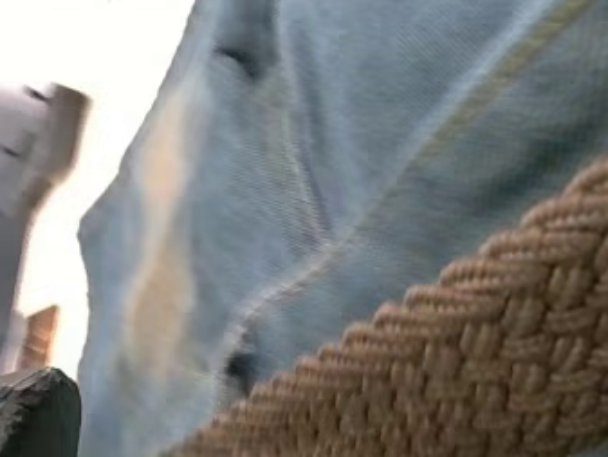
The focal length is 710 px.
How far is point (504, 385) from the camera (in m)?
0.08
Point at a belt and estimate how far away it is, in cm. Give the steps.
Pixel: (516, 380)
Edge pixels: (462, 259), (591, 444)
Size in the image = √((591 - 462)² + (444 - 259)²) = 226 px
Real size ≈ 2.7 cm
Depth = focal length · real size / size in the image = 710 · 2.7 / 226 = 8.5 cm
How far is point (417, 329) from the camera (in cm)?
8.2
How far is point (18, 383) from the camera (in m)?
0.09
